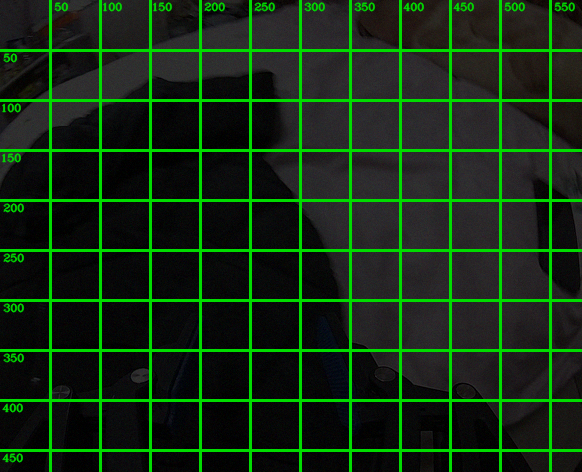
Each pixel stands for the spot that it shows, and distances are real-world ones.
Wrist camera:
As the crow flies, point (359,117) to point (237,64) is 36.4cm.
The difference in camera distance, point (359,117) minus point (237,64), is -19.3cm.
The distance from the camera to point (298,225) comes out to 19.7cm.
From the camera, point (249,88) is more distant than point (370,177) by 6.6cm.
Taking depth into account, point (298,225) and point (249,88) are 25.2cm apart.
